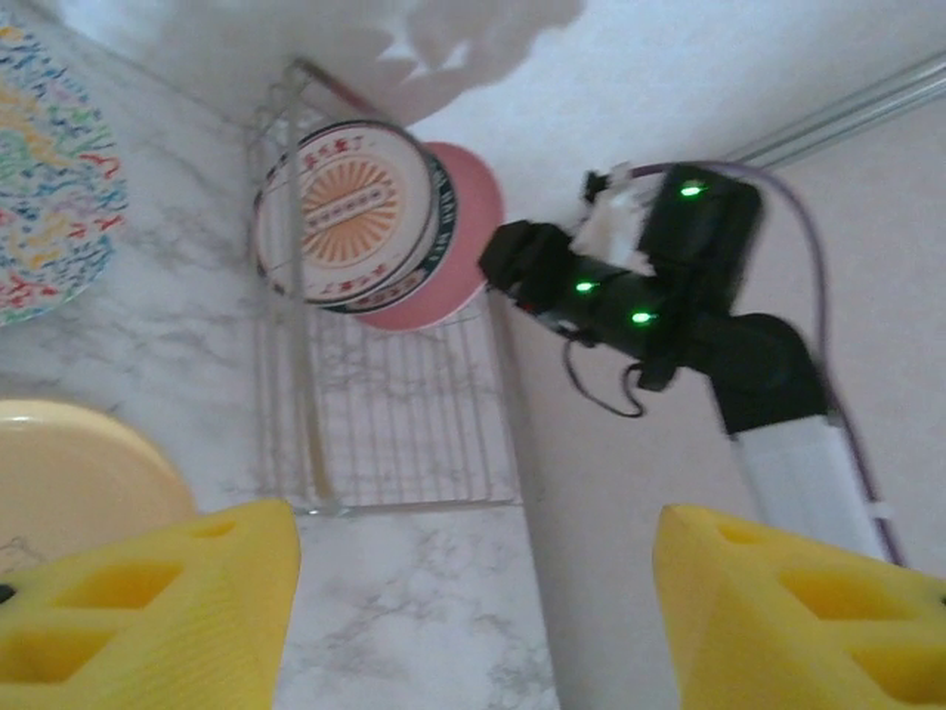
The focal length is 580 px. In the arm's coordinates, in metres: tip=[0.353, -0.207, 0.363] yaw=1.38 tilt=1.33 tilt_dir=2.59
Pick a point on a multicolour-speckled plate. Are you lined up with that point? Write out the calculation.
Multicolour-speckled plate: pixel (64, 193)
Where the gripper would land if lowered straight down: left of the picture
Offset right in the picture ~ -0.035 m (measured parallel to the ground, though from here the point appears right of the landing spot)
Offset up in the picture ~ 0.283 m
Picture right, in the arm's axes = (cos(yaw), sin(yaw)) = (cos(1.38), sin(1.38)) = (0.190, 0.982)
Picture up, in the arm's axes = (-sin(yaw), cos(yaw)) = (-0.982, 0.190)
Move = offset right * picture right + offset up * picture up = -0.035 * (0.190, 0.982) + 0.283 * (-0.982, 0.190) = (-0.285, 0.019) m
Goal = tip + move = (0.353, -0.207) + (-0.285, 0.019) = (0.068, -0.188) m
Length of the move = sqrt((-0.285)**2 + 0.019**2) = 0.286 m
Lined up (within 0.02 m)? 0.286 >= 0.02, so no
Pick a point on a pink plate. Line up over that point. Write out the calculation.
Pink plate: pixel (458, 280)
Where the gripper would land if lowered straight down: left of the picture
Offset right in the picture ~ 0.226 m
Offset up in the picture ~ 0.325 m
Picture right, in the arm's axes = (cos(yaw), sin(yaw)) = (cos(1.38), sin(1.38)) = (0.190, 0.982)
Picture up, in the arm's axes = (-sin(yaw), cos(yaw)) = (-0.982, 0.190)
Move = offset right * picture right + offset up * picture up = 0.226 * (0.190, 0.982) + 0.325 * (-0.982, 0.190) = (-0.276, 0.284) m
Goal = tip + move = (0.353, -0.207) + (-0.276, 0.284) = (0.077, 0.077) m
Length of the move = sqrt((-0.276)**2 + 0.284**2) = 0.396 m
Lined up to begin with (within 0.02 m)? 0.396 >= 0.02, so no
